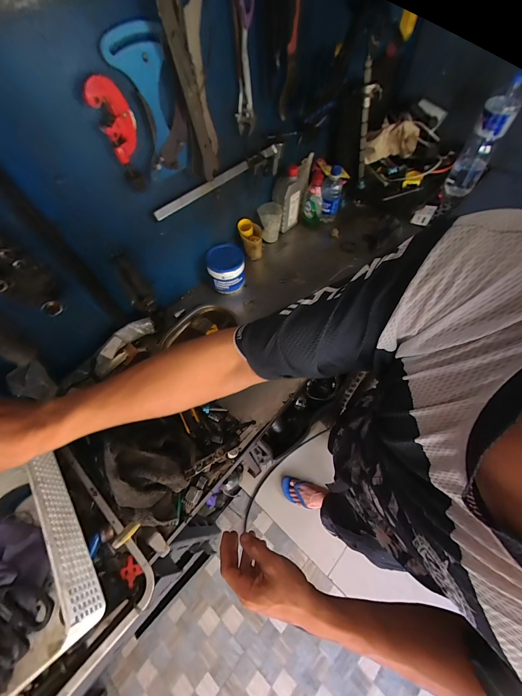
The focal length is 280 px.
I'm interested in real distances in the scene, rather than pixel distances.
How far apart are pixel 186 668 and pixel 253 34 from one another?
186.8 cm

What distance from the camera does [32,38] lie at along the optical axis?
332 mm

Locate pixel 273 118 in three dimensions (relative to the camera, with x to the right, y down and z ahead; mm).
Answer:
(30, -564, 677)

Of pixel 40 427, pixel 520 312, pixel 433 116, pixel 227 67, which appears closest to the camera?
pixel 520 312

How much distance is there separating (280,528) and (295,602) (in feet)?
3.319

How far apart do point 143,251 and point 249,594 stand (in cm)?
63.0

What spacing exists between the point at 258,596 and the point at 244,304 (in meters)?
0.625

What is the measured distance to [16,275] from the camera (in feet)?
1.436

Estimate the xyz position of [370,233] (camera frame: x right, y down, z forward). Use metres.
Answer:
(0.354, -0.368, 0.890)

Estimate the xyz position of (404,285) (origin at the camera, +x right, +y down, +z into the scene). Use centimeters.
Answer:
(12.2, -5.4, 23.5)

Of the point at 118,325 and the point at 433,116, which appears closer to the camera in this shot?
the point at 118,325

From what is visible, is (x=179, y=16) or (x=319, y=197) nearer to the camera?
(x=179, y=16)

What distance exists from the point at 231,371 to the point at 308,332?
4.23 inches

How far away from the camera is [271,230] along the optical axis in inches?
33.32

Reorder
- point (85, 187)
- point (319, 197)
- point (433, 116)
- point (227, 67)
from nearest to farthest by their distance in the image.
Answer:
point (85, 187) → point (227, 67) → point (319, 197) → point (433, 116)

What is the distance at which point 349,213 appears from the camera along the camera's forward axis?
92.8 cm

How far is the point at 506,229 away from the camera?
0.630ft

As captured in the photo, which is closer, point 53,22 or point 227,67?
point 53,22

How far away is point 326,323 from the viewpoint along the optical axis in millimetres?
264

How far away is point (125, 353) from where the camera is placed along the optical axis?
0.661 meters

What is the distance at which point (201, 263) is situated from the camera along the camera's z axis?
0.780 meters

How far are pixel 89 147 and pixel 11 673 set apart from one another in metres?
0.738

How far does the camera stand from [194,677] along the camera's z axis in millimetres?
1023
